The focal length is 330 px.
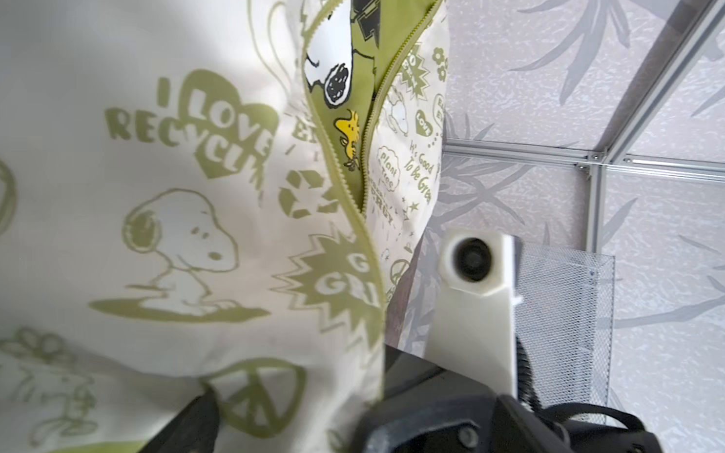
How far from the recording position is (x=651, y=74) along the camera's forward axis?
61.2 centimetres

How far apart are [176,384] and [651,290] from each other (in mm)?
922

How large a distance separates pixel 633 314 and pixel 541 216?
0.862 feet

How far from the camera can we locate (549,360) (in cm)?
69.3

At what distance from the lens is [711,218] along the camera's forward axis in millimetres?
737

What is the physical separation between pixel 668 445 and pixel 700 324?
0.758 ft

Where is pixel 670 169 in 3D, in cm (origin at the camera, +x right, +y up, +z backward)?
(70.3, 12.3, -77.0)

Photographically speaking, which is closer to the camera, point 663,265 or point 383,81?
point 383,81

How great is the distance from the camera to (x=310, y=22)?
0.195 metres

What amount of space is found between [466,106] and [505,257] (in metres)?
0.729

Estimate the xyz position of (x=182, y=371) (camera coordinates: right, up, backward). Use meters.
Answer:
(-0.051, -0.038, -0.091)

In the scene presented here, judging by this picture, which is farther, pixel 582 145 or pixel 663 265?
pixel 582 145

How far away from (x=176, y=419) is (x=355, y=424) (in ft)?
0.161

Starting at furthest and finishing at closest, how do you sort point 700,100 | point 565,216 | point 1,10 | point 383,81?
point 565,216 > point 700,100 > point 383,81 > point 1,10

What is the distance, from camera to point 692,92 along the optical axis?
0.619 meters

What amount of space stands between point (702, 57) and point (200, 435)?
836mm

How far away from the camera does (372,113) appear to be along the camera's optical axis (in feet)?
1.042

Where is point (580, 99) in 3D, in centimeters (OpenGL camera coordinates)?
(45.9, 25.0, -70.5)

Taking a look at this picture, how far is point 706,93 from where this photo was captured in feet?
2.024

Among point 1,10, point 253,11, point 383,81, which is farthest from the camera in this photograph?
point 383,81

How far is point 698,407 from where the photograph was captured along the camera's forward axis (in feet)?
2.090

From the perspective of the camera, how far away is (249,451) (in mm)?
88

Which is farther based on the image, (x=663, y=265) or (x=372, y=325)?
(x=663, y=265)
